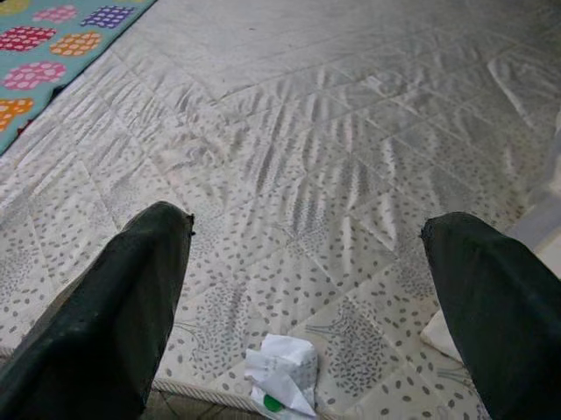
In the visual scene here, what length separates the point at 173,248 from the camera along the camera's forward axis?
0.087 meters

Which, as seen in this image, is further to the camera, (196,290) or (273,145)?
(273,145)

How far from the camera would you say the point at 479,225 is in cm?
8.5

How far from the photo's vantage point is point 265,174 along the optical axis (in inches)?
23.43

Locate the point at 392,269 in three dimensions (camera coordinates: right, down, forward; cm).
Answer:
(15.0, 7.7, 47.4)

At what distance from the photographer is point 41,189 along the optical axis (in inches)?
23.09

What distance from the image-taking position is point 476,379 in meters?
0.080

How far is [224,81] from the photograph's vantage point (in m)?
0.794

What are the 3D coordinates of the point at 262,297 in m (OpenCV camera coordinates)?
(-0.021, 0.110, 0.451)

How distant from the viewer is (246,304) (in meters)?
0.446

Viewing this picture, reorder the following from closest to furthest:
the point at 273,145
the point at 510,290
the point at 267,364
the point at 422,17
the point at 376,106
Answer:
the point at 510,290
the point at 267,364
the point at 273,145
the point at 376,106
the point at 422,17

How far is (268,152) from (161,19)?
0.677 metres

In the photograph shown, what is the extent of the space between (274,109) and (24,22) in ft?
2.708

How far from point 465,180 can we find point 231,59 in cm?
59.5

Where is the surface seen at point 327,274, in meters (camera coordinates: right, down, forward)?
(0.063, 0.083, 0.470)

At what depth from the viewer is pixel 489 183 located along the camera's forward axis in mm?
579

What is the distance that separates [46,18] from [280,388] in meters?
1.188

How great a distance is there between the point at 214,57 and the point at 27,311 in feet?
2.214

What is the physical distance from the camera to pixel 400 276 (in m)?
0.467

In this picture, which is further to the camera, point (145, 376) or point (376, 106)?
point (376, 106)

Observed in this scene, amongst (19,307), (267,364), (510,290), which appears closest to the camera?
(510,290)

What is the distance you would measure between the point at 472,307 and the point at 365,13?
115.0cm

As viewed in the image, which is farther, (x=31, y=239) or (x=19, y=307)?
(x=31, y=239)
